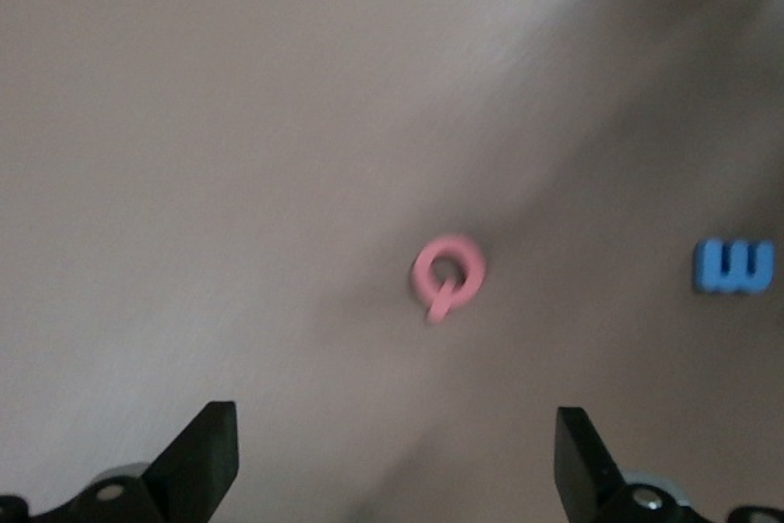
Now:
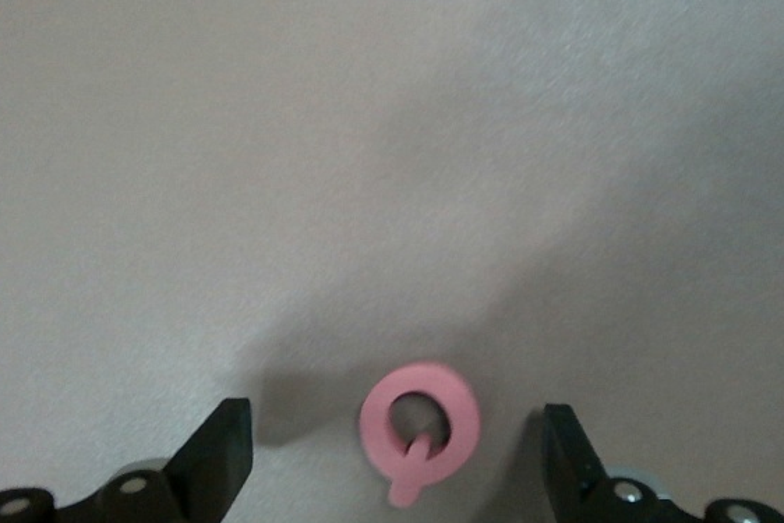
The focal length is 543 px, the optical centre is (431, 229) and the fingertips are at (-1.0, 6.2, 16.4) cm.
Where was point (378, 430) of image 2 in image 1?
[423, 276]
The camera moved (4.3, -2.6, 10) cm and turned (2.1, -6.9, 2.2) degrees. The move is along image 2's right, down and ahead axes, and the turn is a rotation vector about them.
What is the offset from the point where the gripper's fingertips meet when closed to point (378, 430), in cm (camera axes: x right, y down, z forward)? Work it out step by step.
Same point in image 1: (423, 276)
Lens distortion: small
Without the rotation = (423, 276) rotated by (-2.1, 6.9, -2.2) degrees = (491, 295)
Shift in y = 295 - 430 = -135 px
Pixels from centre = 295 - 229 = 66 px
Depth = (focal length × move down - pixels from centre × move ahead) / shift = (543 × (-2.6) - 66 × 10) / (-135) = (-1411.8 - 660) / (-135) = -2071.8 / (-135) = 15.3 cm
Right of the camera = (x - centre x) × depth / focal length = (378 - 431) × 15.3 / 543 = -1.5 cm
Down from the camera = (y - centre y) × depth / focal length = (430 - 229) × 15.3 / 543 = 5.7 cm
Offset = (right, down, depth) - fingertips = (-1.5, 5.7, 15.3) - (-1.0, 6.2, 16.4) = (-0.5, -0.5, -1.1) cm
Between the fingers? yes
